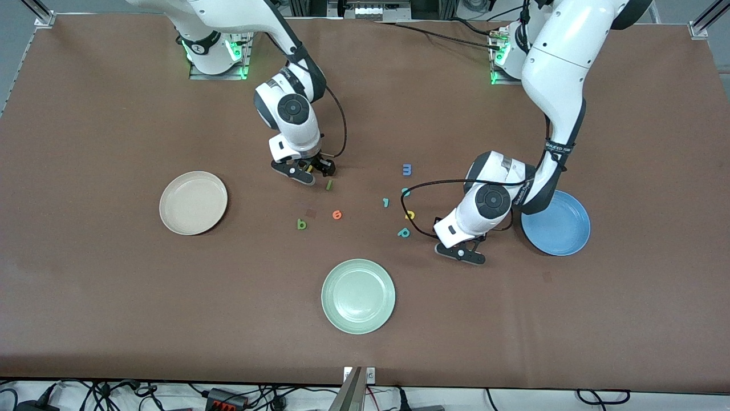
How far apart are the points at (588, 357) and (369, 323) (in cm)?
58.3
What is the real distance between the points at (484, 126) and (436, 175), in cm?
24.1
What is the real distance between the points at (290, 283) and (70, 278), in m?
0.618
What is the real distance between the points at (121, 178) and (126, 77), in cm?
37.6
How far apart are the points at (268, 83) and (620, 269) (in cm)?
106.9
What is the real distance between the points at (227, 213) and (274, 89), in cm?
44.4
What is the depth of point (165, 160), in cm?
116.8
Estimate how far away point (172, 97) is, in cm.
123.9
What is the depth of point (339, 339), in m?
0.996
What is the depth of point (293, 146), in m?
0.909
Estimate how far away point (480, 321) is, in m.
1.008
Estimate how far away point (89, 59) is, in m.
1.285
